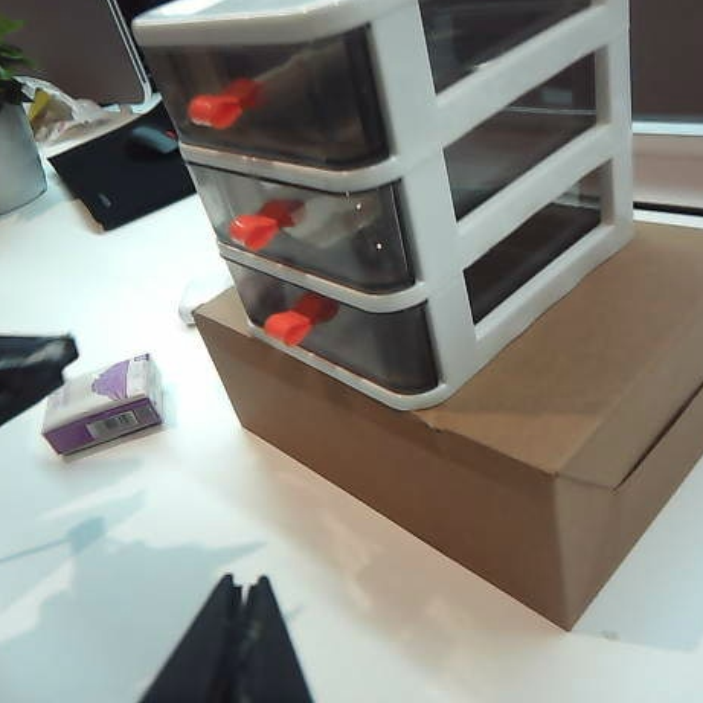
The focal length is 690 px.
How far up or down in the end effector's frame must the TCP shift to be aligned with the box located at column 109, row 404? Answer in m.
0.198 meters down
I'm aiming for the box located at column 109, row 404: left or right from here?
left
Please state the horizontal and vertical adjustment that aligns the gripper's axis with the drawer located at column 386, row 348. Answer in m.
0.035 meters to the right, then 0.070 meters down
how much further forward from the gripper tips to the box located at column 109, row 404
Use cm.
30.3 centimeters
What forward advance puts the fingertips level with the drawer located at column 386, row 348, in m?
0.175 meters
